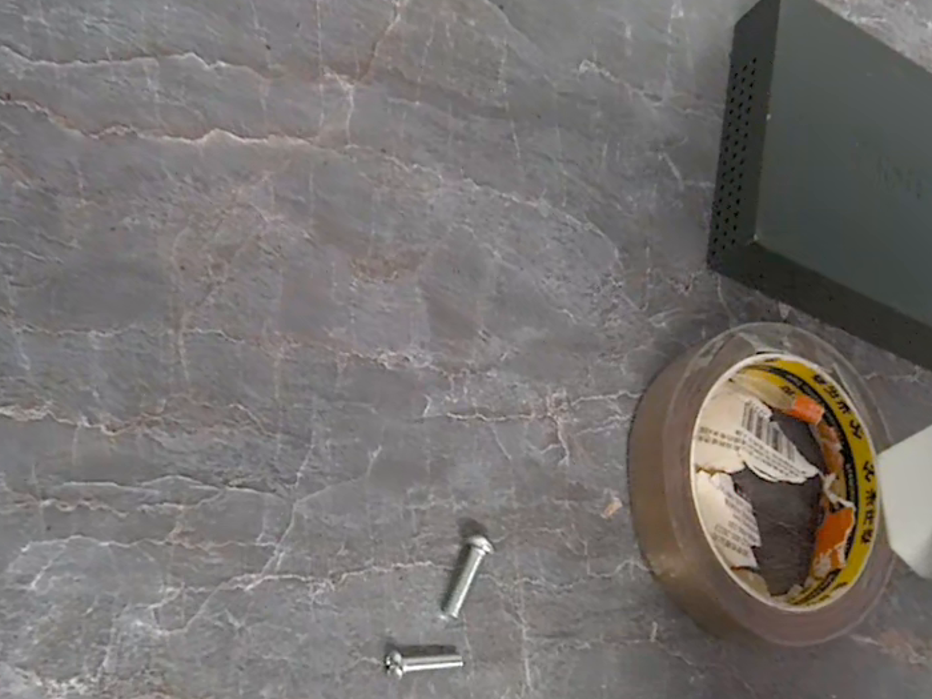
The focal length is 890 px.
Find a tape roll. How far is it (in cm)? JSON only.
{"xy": [758, 354], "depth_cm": 29.4}
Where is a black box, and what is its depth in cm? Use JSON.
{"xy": [891, 211], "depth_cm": 32.5}
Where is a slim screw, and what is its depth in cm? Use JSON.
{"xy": [473, 538], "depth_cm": 26.3}
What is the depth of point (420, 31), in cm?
28.7
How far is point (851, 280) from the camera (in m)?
0.310
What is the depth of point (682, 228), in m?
0.317
